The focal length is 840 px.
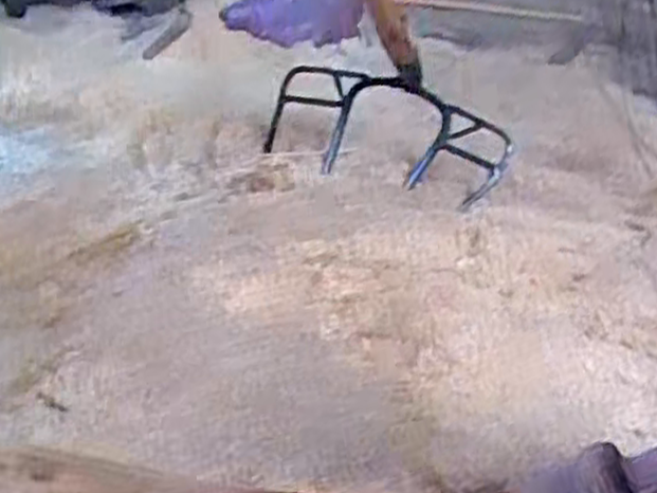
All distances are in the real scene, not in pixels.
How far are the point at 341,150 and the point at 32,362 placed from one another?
0.59 m

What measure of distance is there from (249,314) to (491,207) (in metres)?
0.41

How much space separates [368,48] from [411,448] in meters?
1.16

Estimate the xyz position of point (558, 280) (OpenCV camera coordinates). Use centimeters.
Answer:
(25.0, 3.8, 90.9)

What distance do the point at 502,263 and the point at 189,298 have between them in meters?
0.34

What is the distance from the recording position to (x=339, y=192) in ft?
3.53

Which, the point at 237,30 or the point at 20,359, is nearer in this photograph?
the point at 20,359

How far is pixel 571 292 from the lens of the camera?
2.936 ft

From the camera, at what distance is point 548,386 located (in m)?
0.76

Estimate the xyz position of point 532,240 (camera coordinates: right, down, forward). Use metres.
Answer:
(0.240, -0.007, 0.981)

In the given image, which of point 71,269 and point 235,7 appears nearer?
point 71,269

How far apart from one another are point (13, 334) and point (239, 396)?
22.0 centimetres

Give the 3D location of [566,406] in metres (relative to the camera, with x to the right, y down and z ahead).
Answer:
(0.211, 0.142, 0.738)

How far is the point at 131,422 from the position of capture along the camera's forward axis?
2.255 ft

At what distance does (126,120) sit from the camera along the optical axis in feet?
3.97

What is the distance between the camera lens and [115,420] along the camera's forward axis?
2.255ft

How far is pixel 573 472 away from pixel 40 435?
1.369 ft

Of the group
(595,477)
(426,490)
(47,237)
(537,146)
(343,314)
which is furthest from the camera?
(537,146)

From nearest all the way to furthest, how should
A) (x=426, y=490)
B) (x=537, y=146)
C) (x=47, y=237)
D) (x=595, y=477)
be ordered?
(x=595, y=477), (x=426, y=490), (x=47, y=237), (x=537, y=146)

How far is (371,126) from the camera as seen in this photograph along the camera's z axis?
1272mm

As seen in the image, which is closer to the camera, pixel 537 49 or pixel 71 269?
pixel 71 269

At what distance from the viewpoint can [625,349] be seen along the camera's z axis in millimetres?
810

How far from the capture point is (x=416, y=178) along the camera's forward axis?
1.14 metres
